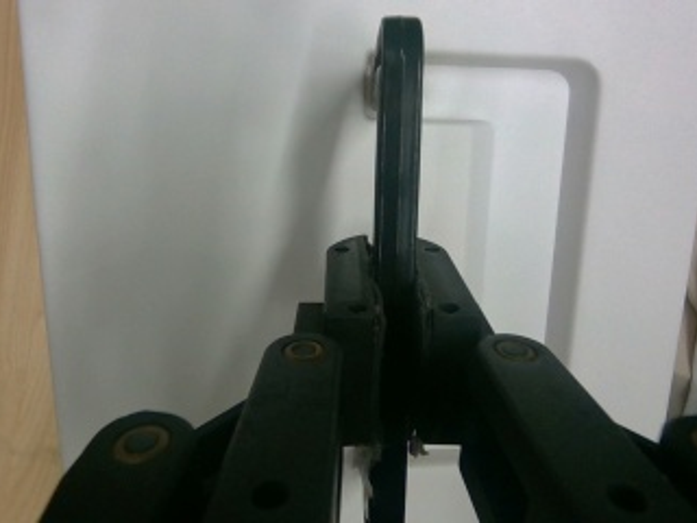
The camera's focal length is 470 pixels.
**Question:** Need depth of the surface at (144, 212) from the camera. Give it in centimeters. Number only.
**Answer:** 15.7

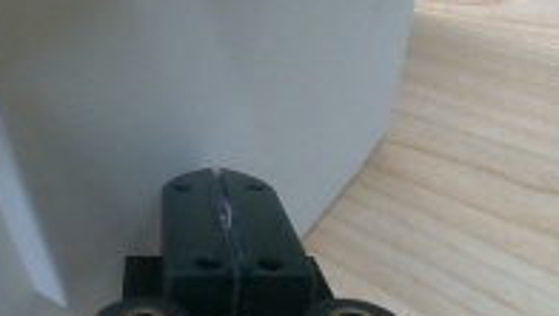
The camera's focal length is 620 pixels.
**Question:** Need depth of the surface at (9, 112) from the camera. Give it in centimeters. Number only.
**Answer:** 6.7

